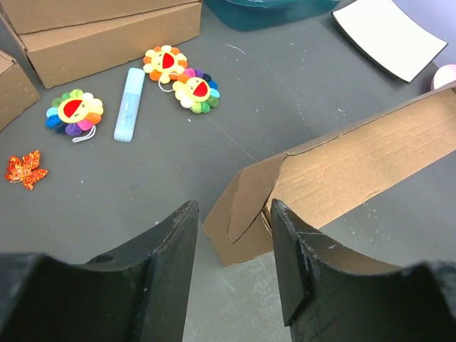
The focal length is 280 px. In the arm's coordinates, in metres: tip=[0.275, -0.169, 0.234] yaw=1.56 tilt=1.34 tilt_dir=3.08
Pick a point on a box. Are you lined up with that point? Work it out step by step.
Box: at (331, 174)
Where the gripper would land if it went straight down: (194, 265)
Gap right in the picture ~ 0.086 m
Gap up in the picture ~ 0.045 m
Picture right, in the arm's axes = (cos(yaw), sin(yaw)) = (cos(1.56), sin(1.56)) = (0.011, 1.000)
Picture up, in the arm's axes = (-sin(yaw), cos(yaw)) = (-1.000, 0.011)
Move = gap right * picture right + gap up * picture up = 0.086 * (0.011, 1.000) + 0.045 * (-1.000, 0.011) = (-0.044, 0.086) m
Goal = tip + move = (0.275, -0.169) + (-0.044, 0.086) = (0.231, -0.083) m
Distance to move = sqrt((-0.044)**2 + 0.086**2) = 0.097 m
Lined up (within 0.02 m)? 0.097 >= 0.02, so no
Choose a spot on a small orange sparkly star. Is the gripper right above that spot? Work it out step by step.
Small orange sparkly star: at (23, 170)
Where the gripper would land if it went straight down: (194, 265)
Gap right in the picture ~ -0.212 m
Gap up in the picture ~ 0.098 m
Picture right, in the arm's axes = (cos(yaw), sin(yaw)) = (cos(1.56), sin(1.56)) = (0.011, 1.000)
Picture up, in the arm's axes = (-sin(yaw), cos(yaw)) = (-1.000, 0.011)
Move = gap right * picture right + gap up * picture up = -0.212 * (0.011, 1.000) + 0.098 * (-1.000, 0.011) = (-0.100, -0.211) m
Goal = tip + move = (0.275, -0.169) + (-0.100, -0.211) = (0.175, -0.380) m
Distance to move = sqrt((-0.100)**2 + (-0.211)**2) = 0.233 m
Lined up (within 0.02 m)? 0.233 >= 0.02, so no
